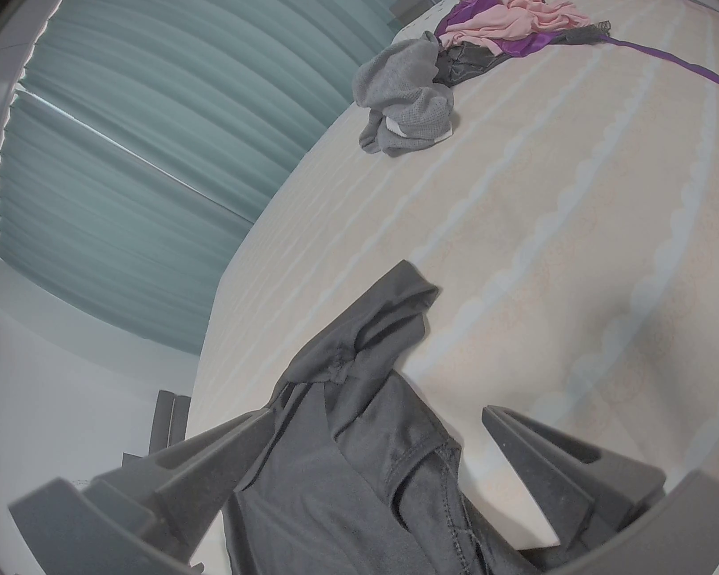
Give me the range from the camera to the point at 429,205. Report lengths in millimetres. 219mm
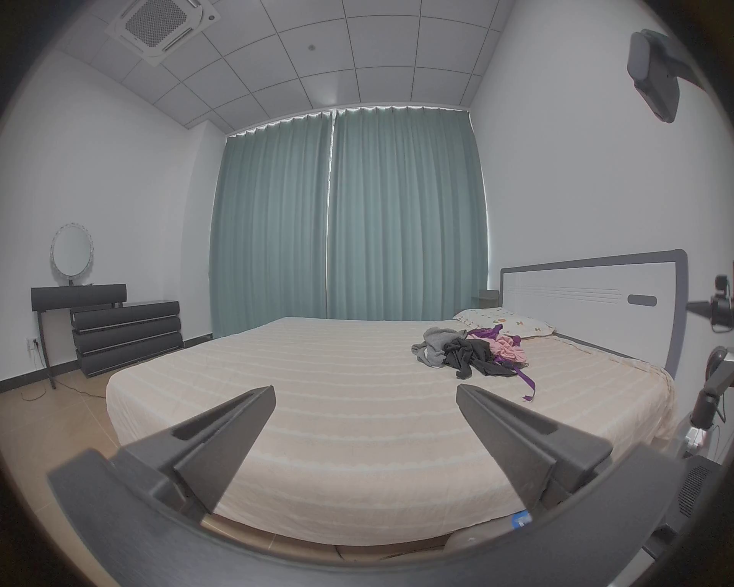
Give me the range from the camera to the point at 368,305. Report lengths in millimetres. 2016mm
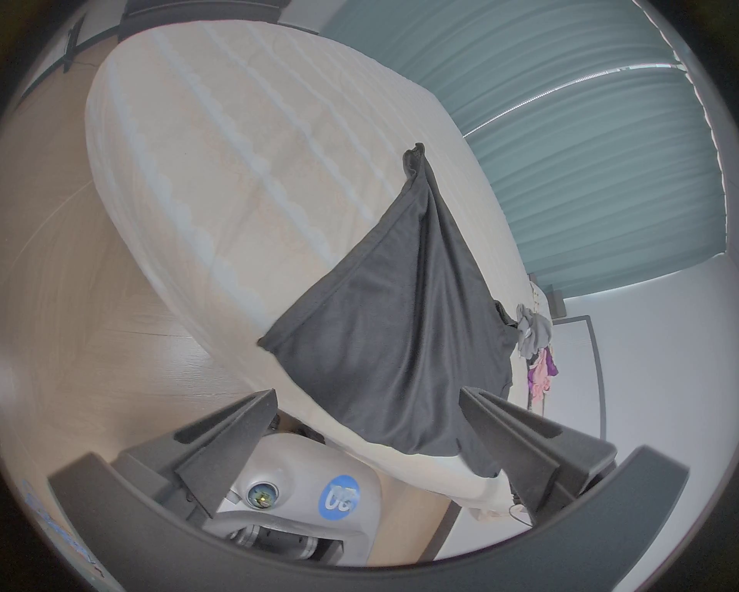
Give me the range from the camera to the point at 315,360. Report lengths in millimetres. 143mm
